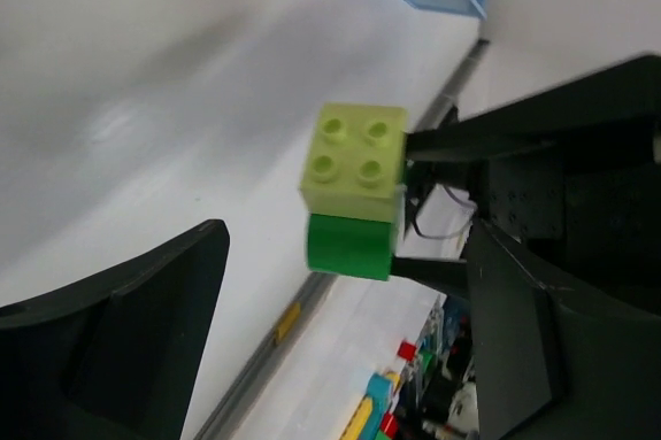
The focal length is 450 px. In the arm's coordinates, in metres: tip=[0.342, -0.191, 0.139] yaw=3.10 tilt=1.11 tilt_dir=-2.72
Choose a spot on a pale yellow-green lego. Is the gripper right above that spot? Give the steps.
Pale yellow-green lego: pixel (353, 172)
Where the gripper would land: (93, 157)
Error right in the image ~ 0.012 m
Error up in the image ~ 0.018 m, ignoring height (the point only appears below the landing spot because of the viewpoint)
Image right, in the arm's axes = (cos(yaw), sin(yaw)) = (cos(3.10), sin(3.10)) = (-0.999, 0.042)
Image up, in the arm's axes = (-sin(yaw), cos(yaw)) = (-0.042, -0.999)
Move = error right * image right + error up * image up = 0.012 * (-0.999, 0.042) + 0.018 * (-0.042, -0.999) = (-0.013, -0.017) m
Goal = tip + move = (0.342, -0.191) + (-0.013, -0.017) = (0.329, -0.208) m
Distance to move = sqrt((-0.013)**2 + (-0.017)**2) = 0.021 m
Lined up (within 0.02 m)? 0.021 >= 0.02, so no
